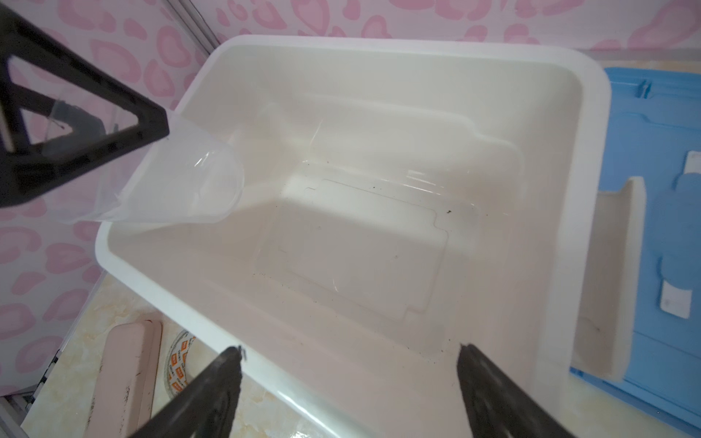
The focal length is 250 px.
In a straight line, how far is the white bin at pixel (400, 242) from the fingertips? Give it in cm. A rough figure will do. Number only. 22
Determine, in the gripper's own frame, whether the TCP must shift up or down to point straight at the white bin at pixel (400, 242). down
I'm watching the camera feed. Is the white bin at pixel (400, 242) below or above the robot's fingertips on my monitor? above
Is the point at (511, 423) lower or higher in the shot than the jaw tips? lower
